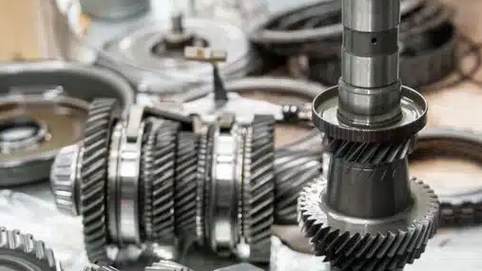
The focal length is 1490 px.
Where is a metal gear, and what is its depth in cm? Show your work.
Location: (96, 178)
Edge pixels: (94, 261), (98, 98)
Size in pixels = √((98 − 94)² + (261 − 98)²) = 163 px
Actual size ≈ 14.7 cm
Depth = focal length × actual size ÷ size in pixels = 1490 × 14.7 ÷ 163 = 134.4 cm
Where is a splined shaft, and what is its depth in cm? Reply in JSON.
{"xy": [371, 135], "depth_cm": 109.5}
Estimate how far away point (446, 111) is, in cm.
168.4
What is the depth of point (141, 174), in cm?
132.4
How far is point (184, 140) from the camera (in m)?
1.35
